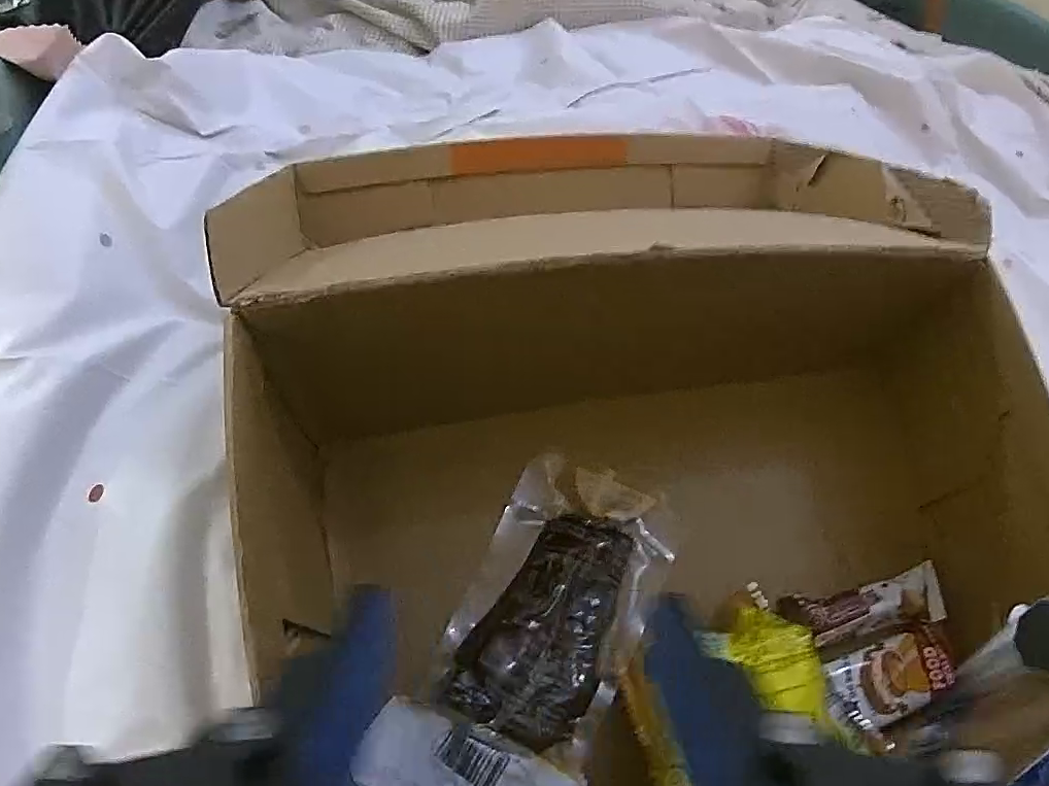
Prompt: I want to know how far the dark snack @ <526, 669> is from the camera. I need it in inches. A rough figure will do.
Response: Approx. 8 in.

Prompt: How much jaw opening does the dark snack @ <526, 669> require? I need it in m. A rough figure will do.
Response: Approx. 0.04 m.

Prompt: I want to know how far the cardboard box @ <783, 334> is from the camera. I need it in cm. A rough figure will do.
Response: Approx. 24 cm.

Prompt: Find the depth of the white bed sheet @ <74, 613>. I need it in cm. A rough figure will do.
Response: Approx. 24 cm.

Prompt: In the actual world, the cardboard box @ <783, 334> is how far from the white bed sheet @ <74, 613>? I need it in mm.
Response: Approx. 338 mm.

